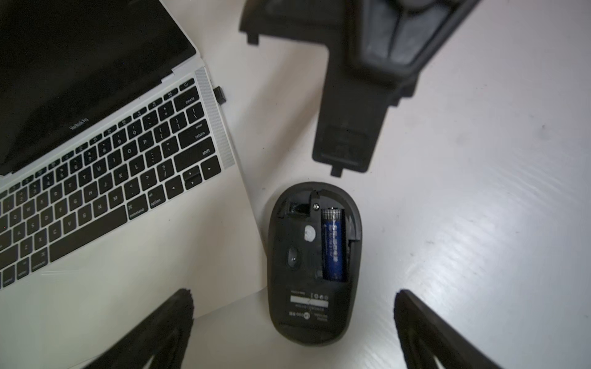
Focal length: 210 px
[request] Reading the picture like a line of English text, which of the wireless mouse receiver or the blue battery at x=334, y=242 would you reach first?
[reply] the wireless mouse receiver
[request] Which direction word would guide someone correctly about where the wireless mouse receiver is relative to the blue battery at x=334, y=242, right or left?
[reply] left
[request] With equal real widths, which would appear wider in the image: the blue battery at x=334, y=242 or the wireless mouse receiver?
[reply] the blue battery
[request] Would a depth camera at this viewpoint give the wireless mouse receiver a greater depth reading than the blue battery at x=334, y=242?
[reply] yes
